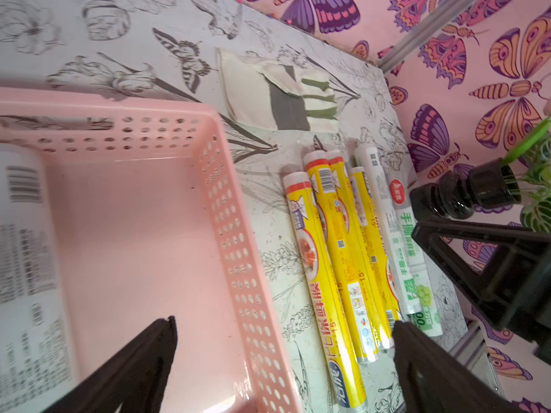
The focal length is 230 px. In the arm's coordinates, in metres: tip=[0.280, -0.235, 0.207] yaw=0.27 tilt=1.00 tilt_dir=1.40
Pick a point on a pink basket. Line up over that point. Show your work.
Pink basket: pixel (159, 253)
Where the gripper would land: (183, 317)
Offset right in the image ≈ -0.034 m
Offset up in the image ≈ 0.059 m
Image right, in the arm's axes = (cos(yaw), sin(yaw)) = (cos(0.27), sin(0.27)) = (0.964, 0.267)
Image up, in the arm's axes = (-sin(yaw), cos(yaw)) = (-0.267, 0.964)
Move = offset right * image right + offset up * image up = -0.034 * (0.964, 0.267) + 0.059 * (-0.267, 0.964) = (-0.049, 0.048) m
New position = tip + move = (0.280, -0.235) + (-0.049, 0.048) = (0.231, -0.187) m
Length of the move = sqrt((-0.049)^2 + 0.048^2) = 0.069 m
Lined up to begin with (within 0.02 m)? 0.069 >= 0.02, so no
